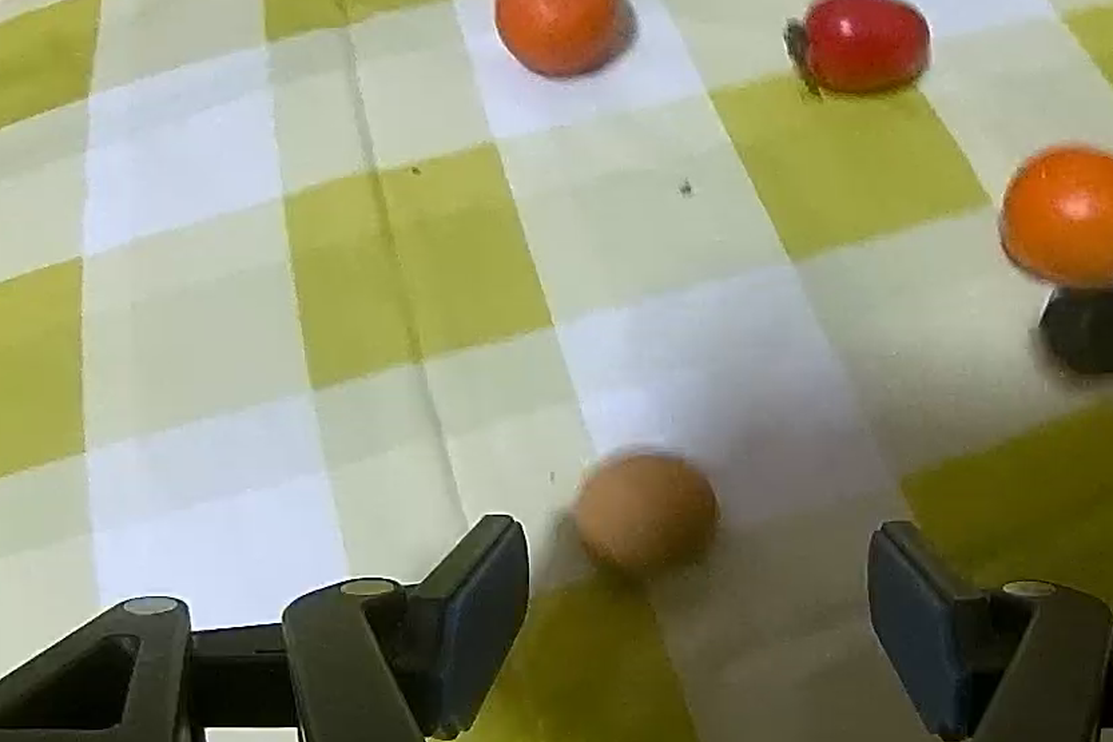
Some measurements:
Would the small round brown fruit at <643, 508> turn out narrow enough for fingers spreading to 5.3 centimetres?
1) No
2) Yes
2)
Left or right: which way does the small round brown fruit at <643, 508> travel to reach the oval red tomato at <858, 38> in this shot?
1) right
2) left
1)
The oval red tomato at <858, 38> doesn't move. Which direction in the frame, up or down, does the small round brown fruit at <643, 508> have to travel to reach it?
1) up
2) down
1)
